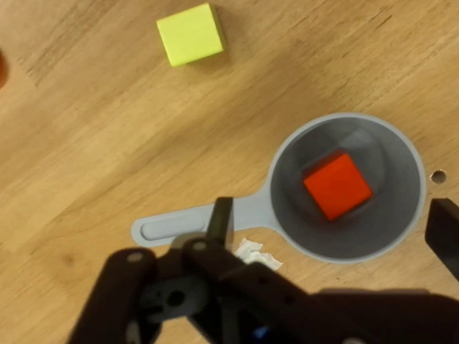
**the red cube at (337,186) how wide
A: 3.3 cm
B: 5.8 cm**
A: 3.3 cm

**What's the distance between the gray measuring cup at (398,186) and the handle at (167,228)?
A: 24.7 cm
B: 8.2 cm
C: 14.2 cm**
C: 14.2 cm

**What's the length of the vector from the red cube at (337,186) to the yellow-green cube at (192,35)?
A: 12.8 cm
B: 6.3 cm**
A: 12.8 cm

